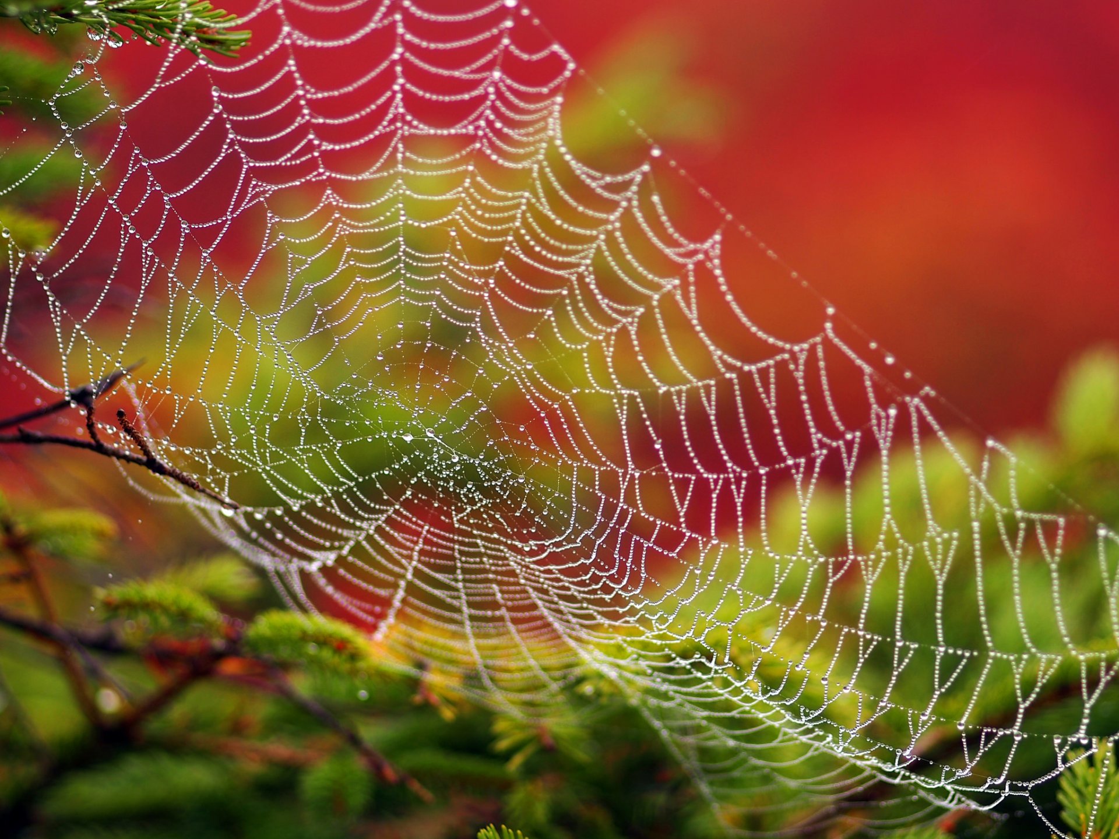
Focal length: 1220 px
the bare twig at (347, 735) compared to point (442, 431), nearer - the bare twig at (347, 735)
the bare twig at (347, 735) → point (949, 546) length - 22 cm
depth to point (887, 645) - 40 cm
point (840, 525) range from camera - 46 cm
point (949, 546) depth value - 43 cm
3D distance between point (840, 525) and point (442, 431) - 16 cm
